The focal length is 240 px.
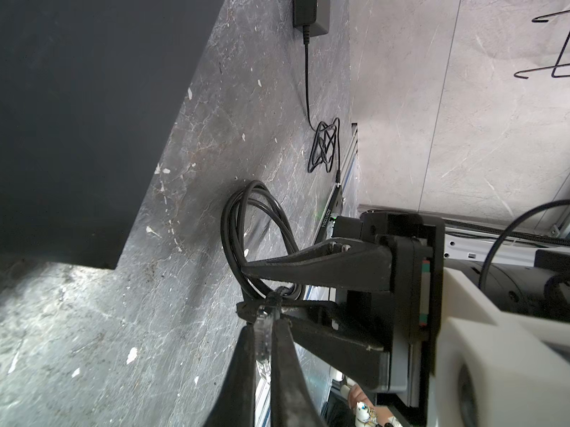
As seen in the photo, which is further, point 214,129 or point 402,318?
point 214,129

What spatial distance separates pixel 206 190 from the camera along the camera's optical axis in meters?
0.16

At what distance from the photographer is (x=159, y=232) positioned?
13.3 centimetres

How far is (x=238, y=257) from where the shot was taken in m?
0.16

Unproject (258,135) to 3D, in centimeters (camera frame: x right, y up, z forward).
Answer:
(-2.5, 6.7, 21.4)

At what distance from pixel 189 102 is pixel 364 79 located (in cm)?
54.3

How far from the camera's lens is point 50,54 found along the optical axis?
0.201ft

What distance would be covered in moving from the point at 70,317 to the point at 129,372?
0.05m

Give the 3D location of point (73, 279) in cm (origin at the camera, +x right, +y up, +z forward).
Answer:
(-9.1, -2.6, 9.6)

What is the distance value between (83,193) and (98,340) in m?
0.07

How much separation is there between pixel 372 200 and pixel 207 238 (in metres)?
0.71

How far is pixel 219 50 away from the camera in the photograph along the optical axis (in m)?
0.16

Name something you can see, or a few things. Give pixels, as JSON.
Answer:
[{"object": "tangled thin cord", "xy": [324, 148]}, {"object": "clear plug", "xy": [262, 334]}, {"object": "black cable", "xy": [248, 229]}]

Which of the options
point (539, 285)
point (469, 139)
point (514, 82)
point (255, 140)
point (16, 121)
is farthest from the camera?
point (469, 139)

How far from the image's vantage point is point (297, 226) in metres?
0.34

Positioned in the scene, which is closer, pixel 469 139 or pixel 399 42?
pixel 399 42

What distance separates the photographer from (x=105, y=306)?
0.11m

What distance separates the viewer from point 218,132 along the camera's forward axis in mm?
166
